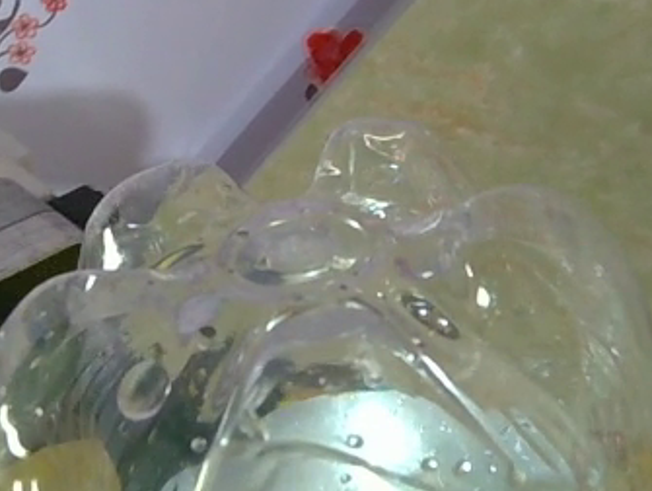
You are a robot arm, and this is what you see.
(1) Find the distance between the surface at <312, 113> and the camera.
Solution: 66.3 cm
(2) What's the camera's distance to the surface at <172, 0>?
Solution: 62.3 cm
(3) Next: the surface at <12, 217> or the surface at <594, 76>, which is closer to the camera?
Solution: The surface at <12, 217>
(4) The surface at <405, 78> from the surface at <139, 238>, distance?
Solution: 52.5 cm
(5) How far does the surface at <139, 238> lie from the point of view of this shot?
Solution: 10.4 cm
